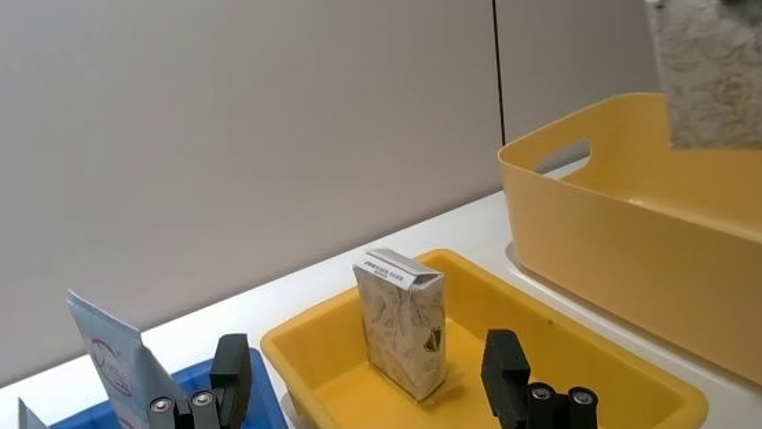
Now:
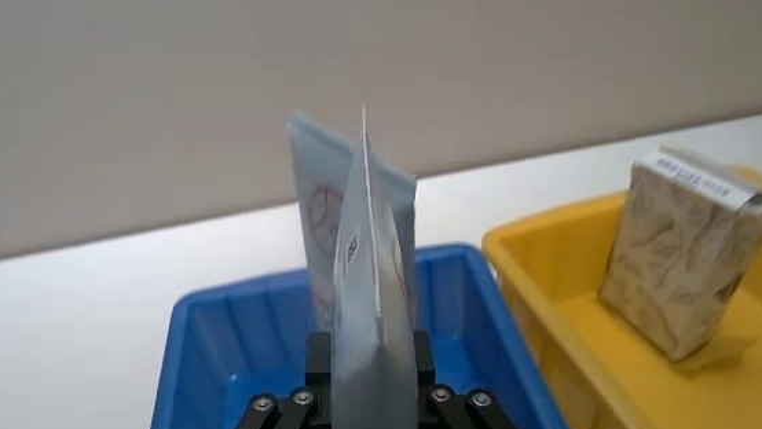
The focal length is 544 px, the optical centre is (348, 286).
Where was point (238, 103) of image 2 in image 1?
[58, 263]
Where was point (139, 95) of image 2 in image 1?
out of view
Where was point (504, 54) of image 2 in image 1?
[275, 187]
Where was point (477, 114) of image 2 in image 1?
[268, 234]
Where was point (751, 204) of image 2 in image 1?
[417, 283]
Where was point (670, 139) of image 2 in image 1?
[430, 224]
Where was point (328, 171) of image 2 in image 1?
[99, 324]
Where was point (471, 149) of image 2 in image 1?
[271, 260]
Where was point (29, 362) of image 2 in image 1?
out of view
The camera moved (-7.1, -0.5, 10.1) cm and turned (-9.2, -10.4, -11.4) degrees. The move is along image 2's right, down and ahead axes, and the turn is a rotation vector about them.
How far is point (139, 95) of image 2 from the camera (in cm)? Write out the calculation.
Same point in image 1: out of view, so can't triangulate
Estimated depth ≈ 39.0 cm
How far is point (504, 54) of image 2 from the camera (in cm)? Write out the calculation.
Same point in image 1: (275, 187)
Lens distortion: small
Corrected for the turn = (275, 187) rotated by (9.2, 10.4, 11.4) degrees = (404, 91)
Shift in x = 404 - 504 = -100 px
Pixels from centre = 404 - 348 = 56 px
Depth = (focal length * move right - pixels from centre * move ahead) / shift = (544 * (-7.1) - 56 * 10.1) / (-100) = (-3862.4 - 565.6) / (-100) = -4428 / (-100) = 44.3 cm
